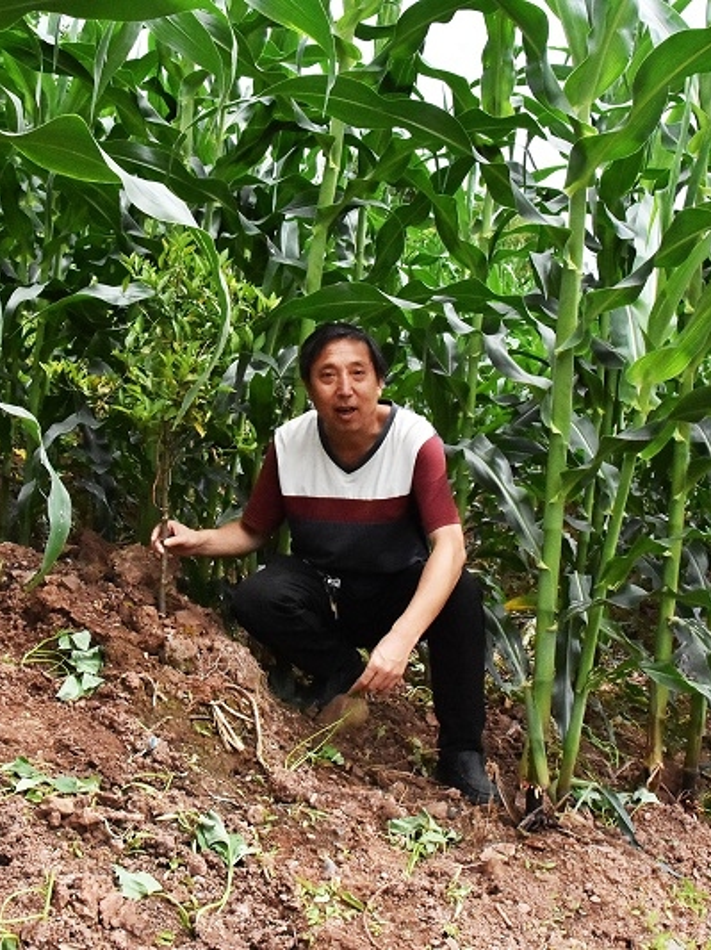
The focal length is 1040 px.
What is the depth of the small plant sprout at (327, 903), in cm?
202.5
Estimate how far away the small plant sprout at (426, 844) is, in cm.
241.4
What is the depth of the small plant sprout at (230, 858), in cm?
211.9
